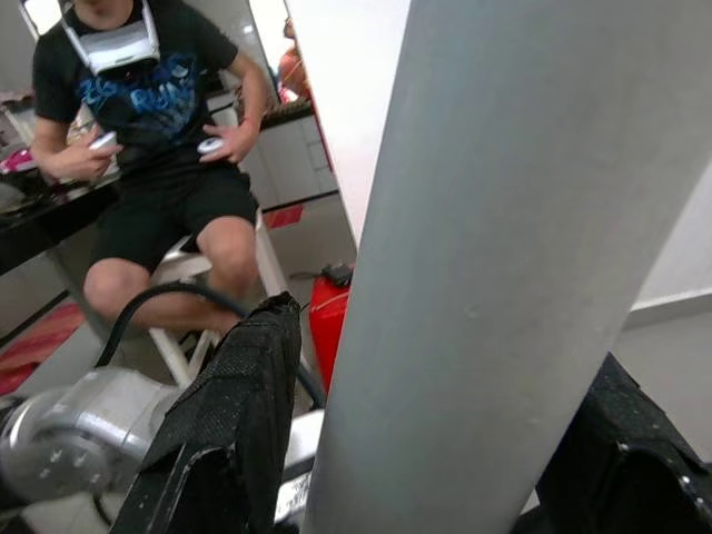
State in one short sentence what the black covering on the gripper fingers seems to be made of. It seems to be made of a rough, woven fabric or tape.
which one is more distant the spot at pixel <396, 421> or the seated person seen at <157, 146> the seated person seen at <157, 146>
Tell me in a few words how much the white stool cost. Can't tell from the photo.
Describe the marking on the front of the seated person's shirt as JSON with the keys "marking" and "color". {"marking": "graphic lettering", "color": "blue"}
